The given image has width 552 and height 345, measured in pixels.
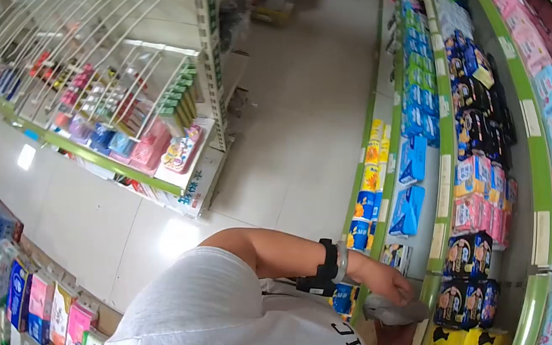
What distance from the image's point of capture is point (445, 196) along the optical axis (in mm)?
640

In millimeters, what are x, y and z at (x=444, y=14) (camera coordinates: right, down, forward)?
(777, -726, 831)

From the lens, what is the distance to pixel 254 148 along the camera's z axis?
4.949 ft

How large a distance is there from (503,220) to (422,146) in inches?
20.86

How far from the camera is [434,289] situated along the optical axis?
562mm

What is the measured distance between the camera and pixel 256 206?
4.644 feet

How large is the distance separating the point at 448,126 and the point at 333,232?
868 mm

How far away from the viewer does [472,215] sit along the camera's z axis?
20.57 inches

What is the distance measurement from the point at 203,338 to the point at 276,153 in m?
1.412

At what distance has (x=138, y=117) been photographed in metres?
0.770

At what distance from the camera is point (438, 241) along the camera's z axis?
0.602 m

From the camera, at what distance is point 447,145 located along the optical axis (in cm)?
69.8

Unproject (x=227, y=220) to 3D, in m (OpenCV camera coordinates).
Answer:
(-0.264, 0.261, 1.371)

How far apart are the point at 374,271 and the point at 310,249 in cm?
12.7

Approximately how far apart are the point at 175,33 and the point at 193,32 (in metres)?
0.060

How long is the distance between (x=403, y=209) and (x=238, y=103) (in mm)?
1006

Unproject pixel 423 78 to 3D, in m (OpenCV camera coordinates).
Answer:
(0.763, -0.484, 1.110)

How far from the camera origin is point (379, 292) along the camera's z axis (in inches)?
15.70
